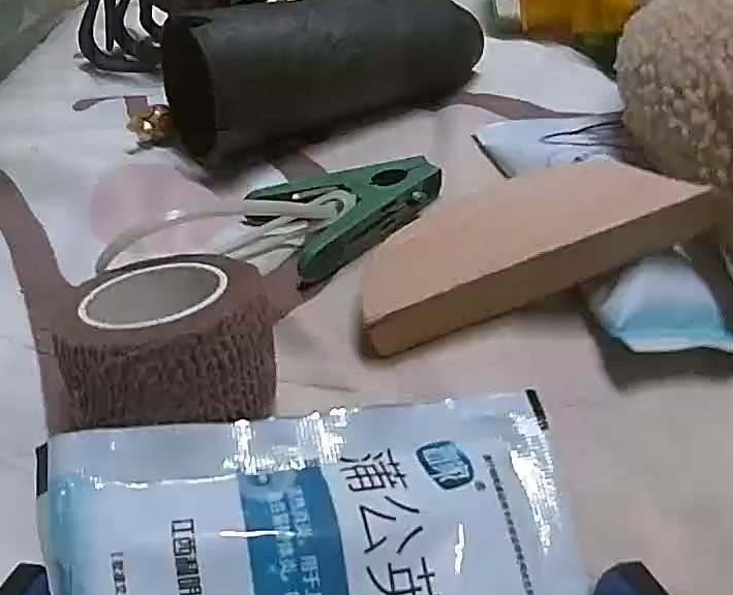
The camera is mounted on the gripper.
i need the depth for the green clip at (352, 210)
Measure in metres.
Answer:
0.154 m
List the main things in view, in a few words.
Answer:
Bandage roll, packets, clip, wedge, black cylinder, cables, fluffy object
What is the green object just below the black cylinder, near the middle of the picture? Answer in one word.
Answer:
Clip
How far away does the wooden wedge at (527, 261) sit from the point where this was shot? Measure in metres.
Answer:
0.132 m
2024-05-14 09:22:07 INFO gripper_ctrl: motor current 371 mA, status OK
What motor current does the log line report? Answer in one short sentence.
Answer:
The motor current is 371 mA.
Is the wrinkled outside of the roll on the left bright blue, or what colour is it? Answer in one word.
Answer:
Brown
